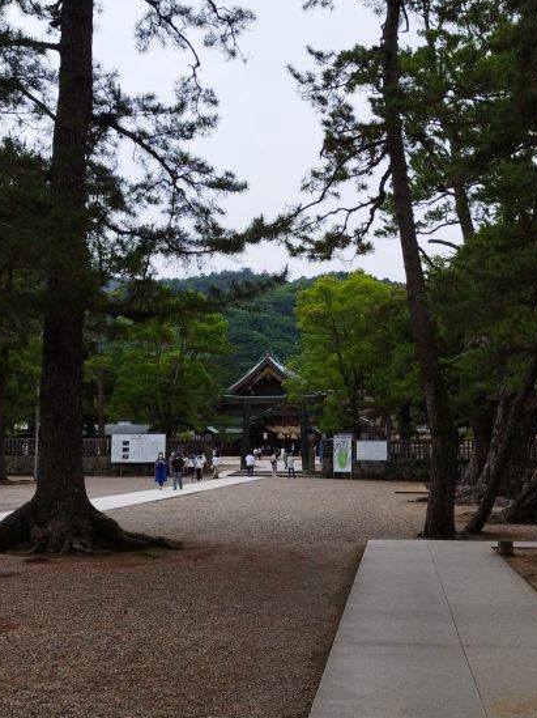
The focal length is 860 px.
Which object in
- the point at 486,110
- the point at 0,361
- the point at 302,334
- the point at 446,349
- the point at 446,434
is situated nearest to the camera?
the point at 486,110

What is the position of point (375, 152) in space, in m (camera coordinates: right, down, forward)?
(1.75, -3.37, 14.16)

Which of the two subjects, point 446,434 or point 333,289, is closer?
point 446,434

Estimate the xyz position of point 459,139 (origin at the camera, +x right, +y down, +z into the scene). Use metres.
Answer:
(2.47, -2.84, 11.21)

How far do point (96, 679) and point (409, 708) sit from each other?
1.92m

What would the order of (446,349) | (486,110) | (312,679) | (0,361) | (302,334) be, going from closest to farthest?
(312,679), (486,110), (446,349), (0,361), (302,334)

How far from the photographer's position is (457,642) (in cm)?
631

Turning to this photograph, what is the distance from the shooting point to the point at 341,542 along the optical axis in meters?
13.5

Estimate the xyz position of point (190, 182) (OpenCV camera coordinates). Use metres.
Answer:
(-1.12, -2.52, 12.37)

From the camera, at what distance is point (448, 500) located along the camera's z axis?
13969mm

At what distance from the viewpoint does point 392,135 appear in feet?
44.2

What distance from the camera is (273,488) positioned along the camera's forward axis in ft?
95.4

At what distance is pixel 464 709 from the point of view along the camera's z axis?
4628 millimetres

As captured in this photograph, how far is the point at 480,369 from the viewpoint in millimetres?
16547

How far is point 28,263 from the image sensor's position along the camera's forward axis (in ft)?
31.3

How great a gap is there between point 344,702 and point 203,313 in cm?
854

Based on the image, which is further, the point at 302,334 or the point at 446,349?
the point at 302,334

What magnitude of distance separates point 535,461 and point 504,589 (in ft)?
51.8

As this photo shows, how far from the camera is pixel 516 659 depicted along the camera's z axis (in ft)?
18.9

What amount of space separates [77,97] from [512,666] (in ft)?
32.9

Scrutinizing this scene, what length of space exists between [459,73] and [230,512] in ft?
34.8

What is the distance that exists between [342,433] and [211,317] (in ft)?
27.0

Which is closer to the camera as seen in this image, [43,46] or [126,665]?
[126,665]
